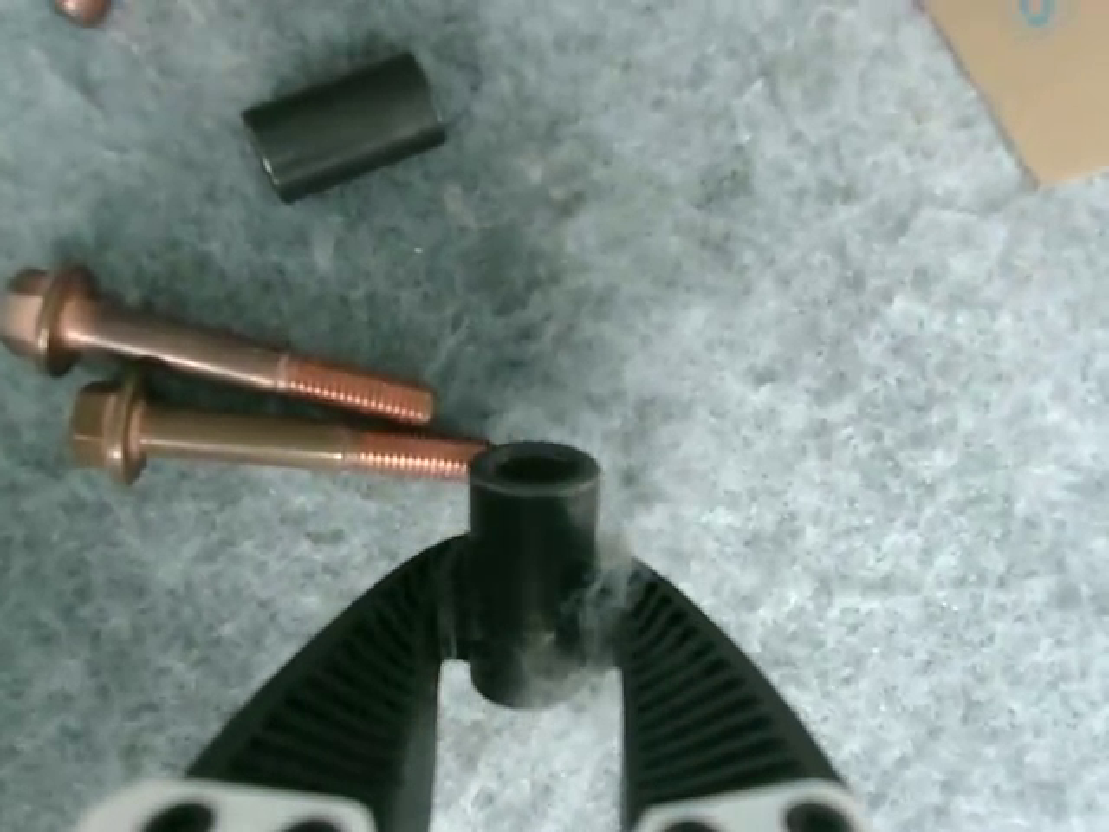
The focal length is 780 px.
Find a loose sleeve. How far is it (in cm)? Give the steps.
Position in the image: (343, 127)
Edges: (261, 158), (431, 93)
Size in the image = sqrt((431 - 261)^2 + (158 - 93)^2) = 182 px
Actual size ≈ 3.3 cm
Depth = focal length * actual size / size in the image = 780 * 3.3 / 182 = 14.1 cm
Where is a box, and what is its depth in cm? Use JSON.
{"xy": [1040, 71], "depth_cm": 16.6}
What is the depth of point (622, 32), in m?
0.165
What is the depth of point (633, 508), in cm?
16.4
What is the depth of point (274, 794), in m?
0.073
